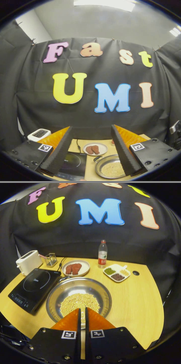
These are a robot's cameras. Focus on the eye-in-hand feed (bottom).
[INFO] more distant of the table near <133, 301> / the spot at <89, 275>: The spot at <89, 275>
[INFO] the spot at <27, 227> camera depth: 48.1 cm
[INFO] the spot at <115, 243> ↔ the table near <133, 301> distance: 47.6 cm
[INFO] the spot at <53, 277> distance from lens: 43.5 cm
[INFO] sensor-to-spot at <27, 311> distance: 23.3 cm
